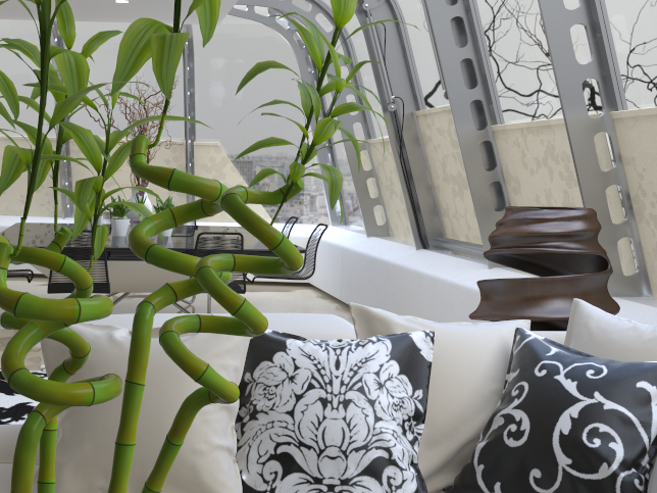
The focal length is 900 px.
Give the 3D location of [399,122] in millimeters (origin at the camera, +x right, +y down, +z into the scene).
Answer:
(609, -1062, 7756)

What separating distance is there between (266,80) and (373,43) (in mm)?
3433

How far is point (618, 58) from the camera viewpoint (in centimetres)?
476

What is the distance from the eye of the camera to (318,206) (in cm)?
1139

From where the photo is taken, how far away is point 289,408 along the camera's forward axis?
2.36 m

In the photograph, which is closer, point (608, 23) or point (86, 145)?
point (86, 145)

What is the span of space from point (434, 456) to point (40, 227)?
7.11 metres

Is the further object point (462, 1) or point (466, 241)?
point (466, 241)

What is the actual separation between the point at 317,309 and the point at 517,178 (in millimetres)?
3451

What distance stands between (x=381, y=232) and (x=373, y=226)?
0.10 meters

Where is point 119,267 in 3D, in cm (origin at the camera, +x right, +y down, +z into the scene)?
(-167, 17, 723)

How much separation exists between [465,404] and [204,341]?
0.76 metres

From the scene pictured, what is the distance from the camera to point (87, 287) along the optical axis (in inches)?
39.9

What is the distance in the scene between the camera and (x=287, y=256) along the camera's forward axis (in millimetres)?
789

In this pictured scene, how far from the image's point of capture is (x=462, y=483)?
96.4 inches

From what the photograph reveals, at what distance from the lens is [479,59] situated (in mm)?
6315

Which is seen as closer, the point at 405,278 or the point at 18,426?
the point at 18,426

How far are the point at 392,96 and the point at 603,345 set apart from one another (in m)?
5.22

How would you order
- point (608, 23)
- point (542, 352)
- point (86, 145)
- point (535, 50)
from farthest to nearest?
point (535, 50) → point (608, 23) → point (542, 352) → point (86, 145)

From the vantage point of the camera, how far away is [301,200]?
11363 mm

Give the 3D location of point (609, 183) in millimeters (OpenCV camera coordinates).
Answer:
(1526, -345, 4938)

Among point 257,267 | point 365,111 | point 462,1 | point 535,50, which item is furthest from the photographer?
point 365,111

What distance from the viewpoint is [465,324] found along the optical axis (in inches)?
112
